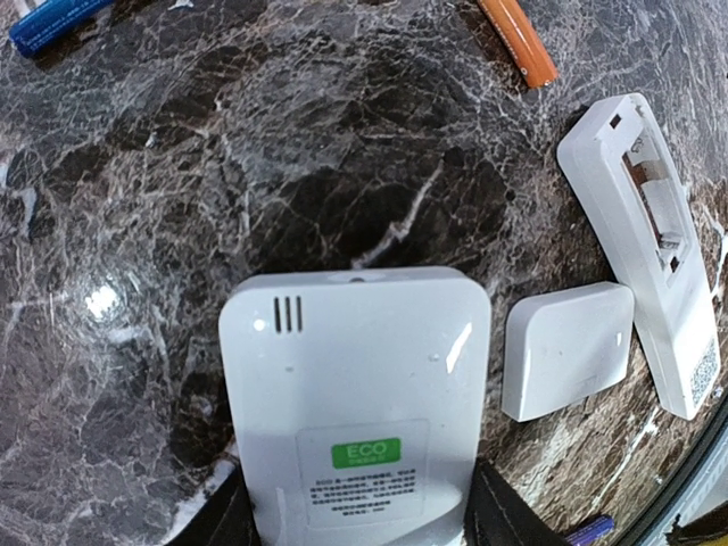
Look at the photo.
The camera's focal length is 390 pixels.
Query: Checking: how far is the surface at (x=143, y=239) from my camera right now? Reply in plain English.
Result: About 0.08 meters from the camera.
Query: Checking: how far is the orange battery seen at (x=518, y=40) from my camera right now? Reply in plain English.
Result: About 0.09 meters from the camera.
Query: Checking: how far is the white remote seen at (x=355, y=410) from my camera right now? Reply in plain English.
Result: About 0.07 meters from the camera.
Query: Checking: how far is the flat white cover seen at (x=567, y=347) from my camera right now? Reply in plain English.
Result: About 0.10 meters from the camera.
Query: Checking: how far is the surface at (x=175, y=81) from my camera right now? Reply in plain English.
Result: About 0.08 meters from the camera.
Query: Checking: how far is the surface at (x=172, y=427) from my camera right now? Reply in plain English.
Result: About 0.09 meters from the camera.
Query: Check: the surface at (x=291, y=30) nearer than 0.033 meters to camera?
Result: Nope.
